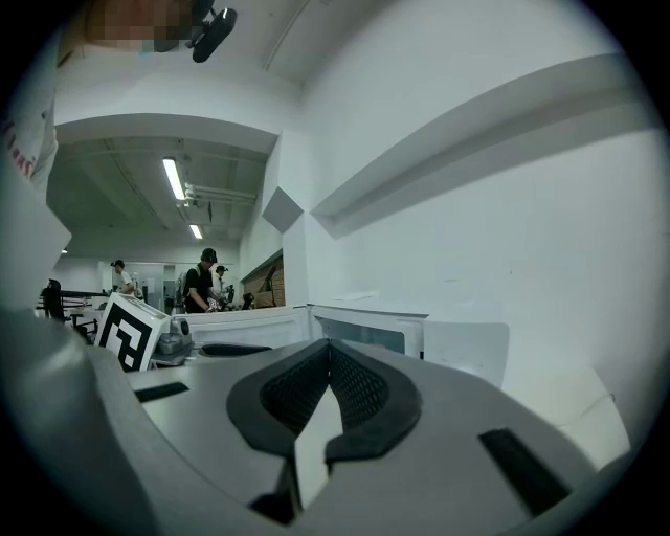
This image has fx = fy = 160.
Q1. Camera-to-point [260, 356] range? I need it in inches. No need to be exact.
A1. 3 inches.

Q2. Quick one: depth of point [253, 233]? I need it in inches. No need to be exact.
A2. 106 inches.

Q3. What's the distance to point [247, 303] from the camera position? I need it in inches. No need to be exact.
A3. 111 inches.

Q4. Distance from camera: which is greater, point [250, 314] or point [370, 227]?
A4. Point [370, 227].

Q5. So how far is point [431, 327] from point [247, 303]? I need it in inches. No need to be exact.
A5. 130 inches.

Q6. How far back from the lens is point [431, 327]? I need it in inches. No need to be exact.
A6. 6 inches.

